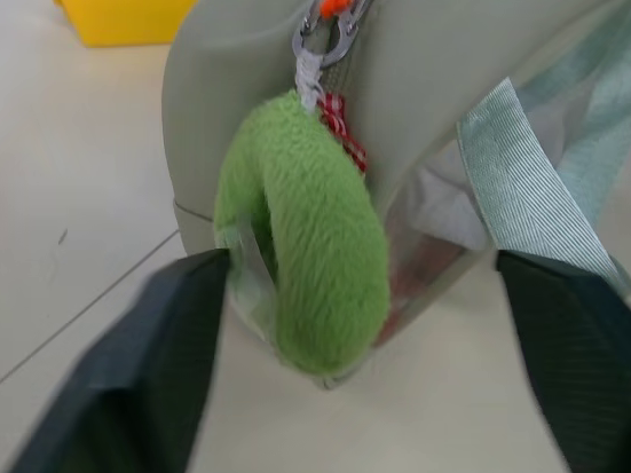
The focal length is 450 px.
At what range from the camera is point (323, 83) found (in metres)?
0.102

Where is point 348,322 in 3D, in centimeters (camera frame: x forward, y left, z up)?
(8.7, -0.6, -1.7)

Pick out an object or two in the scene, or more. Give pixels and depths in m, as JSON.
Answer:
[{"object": "green plush keychain", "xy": [308, 231], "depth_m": 0.085}]

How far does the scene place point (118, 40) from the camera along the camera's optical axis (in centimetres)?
35.0

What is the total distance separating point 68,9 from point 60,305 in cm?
23.3

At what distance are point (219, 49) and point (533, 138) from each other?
8.2 centimetres

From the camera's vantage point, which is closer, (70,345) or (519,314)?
(519,314)

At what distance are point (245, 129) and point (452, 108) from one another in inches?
1.78

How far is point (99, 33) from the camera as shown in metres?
0.345

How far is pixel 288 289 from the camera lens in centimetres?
8.8

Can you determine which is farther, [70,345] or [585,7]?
[70,345]

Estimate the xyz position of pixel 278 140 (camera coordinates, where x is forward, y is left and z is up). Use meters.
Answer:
(0.092, 0.007, 0.020)

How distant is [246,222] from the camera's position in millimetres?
105

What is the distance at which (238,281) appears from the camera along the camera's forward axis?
0.345ft

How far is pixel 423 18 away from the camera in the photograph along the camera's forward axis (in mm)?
97

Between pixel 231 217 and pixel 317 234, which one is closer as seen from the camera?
pixel 317 234

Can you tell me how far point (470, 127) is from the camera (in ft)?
0.353

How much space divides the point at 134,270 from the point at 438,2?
0.198m
